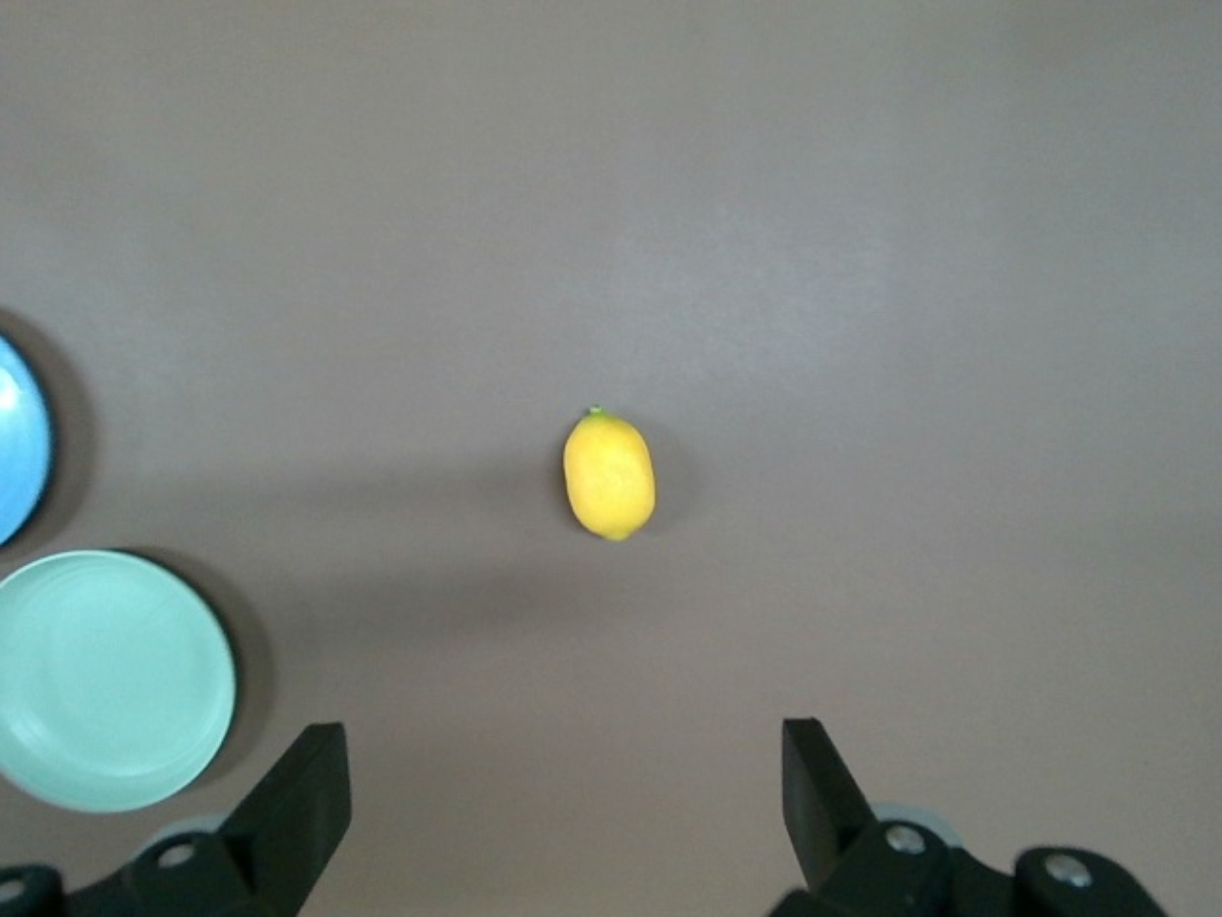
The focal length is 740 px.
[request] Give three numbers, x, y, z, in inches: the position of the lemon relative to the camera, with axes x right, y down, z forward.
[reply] (-0.2, 0.2, 19.2)
